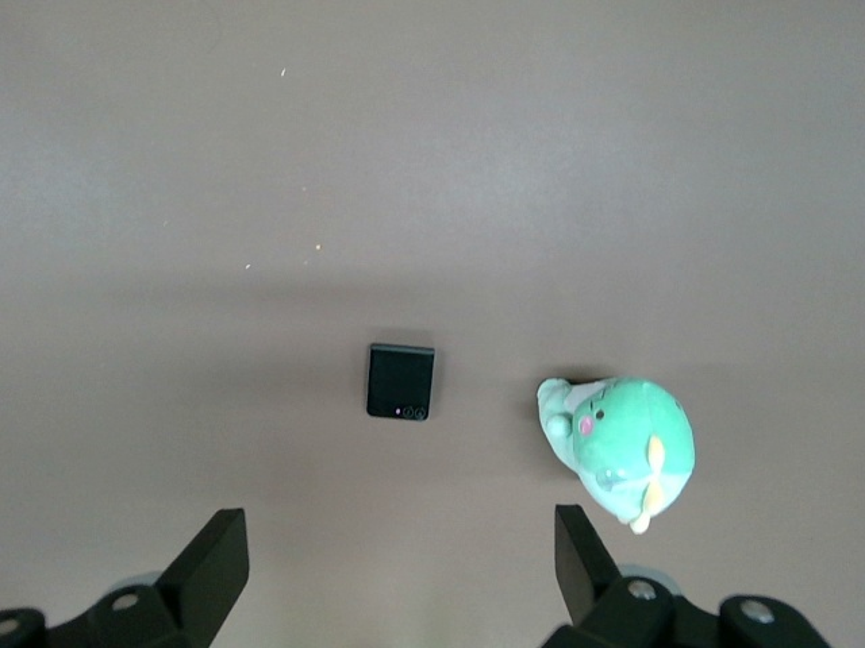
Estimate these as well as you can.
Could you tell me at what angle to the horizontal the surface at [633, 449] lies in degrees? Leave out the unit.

27

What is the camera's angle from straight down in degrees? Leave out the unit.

11

